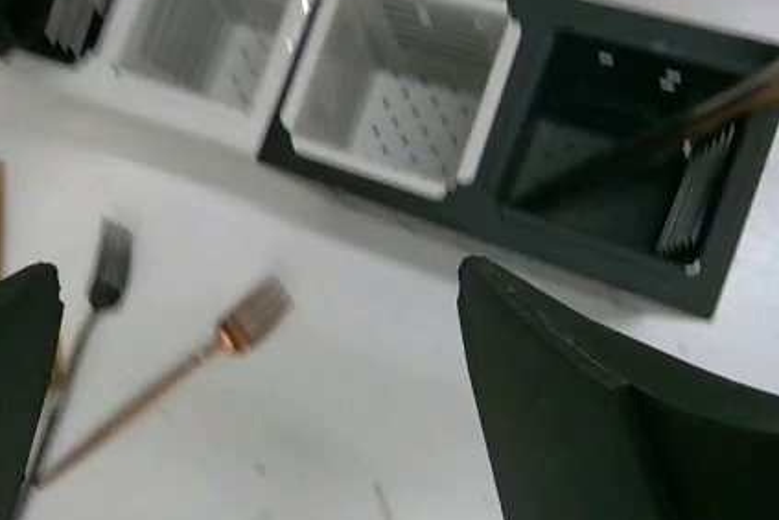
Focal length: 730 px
**If the photo were cut along a vertical line running between the dark fork at pixel [109, 266] and the copper fork at pixel [229, 332], which piece would hold the copper fork at pixel [229, 332], the right or left one?**
right

**Which way in the image should the dark fork at pixel [109, 266] be dragged so it ends up nearer the copper fork at pixel [229, 332], left or right?**
right

